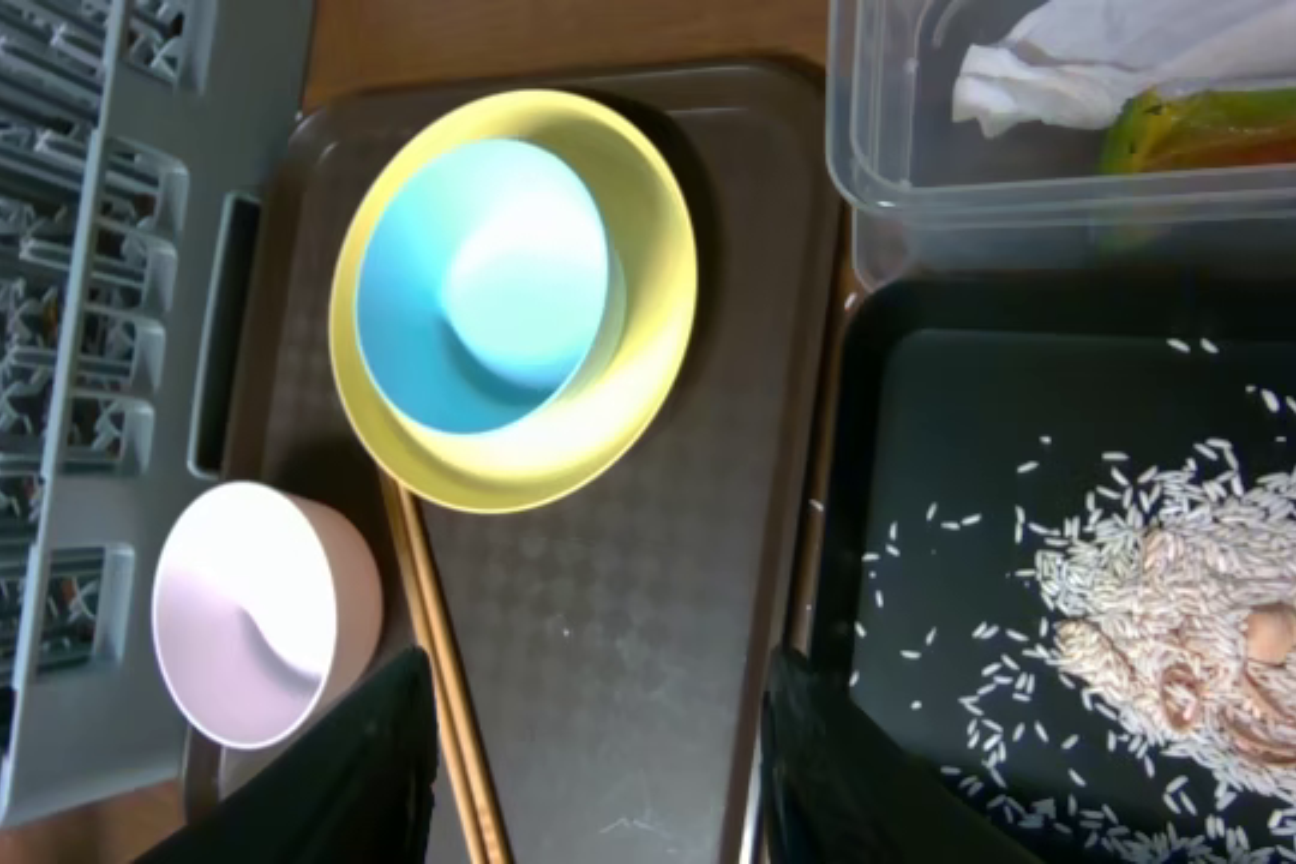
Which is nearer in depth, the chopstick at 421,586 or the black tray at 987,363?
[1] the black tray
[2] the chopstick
1
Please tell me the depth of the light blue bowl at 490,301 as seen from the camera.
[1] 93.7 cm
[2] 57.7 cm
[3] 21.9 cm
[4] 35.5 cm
4
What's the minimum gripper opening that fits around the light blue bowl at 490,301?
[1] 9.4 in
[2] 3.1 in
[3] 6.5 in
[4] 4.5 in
4
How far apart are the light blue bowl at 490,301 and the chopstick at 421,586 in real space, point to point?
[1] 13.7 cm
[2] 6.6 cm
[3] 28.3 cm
1
